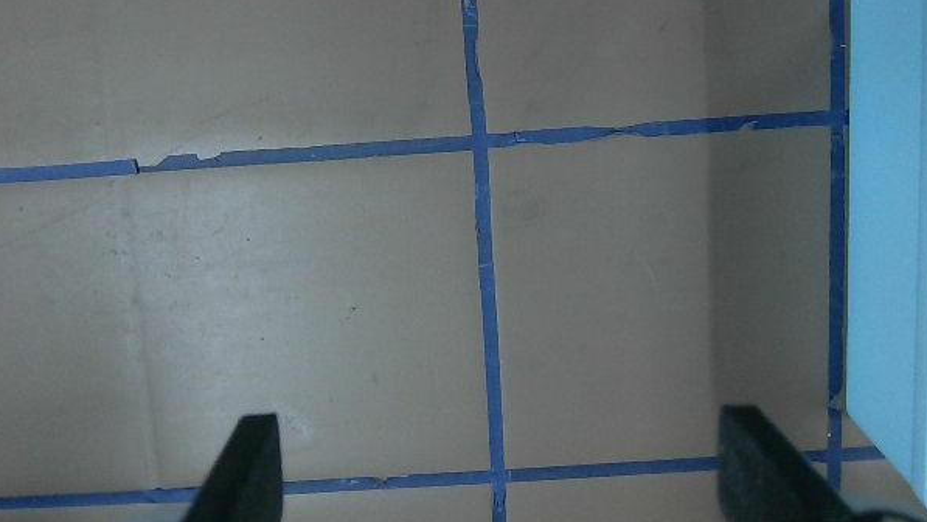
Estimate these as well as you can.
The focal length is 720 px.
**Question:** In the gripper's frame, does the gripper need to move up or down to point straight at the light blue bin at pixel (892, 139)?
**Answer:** Up

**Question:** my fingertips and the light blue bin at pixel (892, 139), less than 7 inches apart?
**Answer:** No

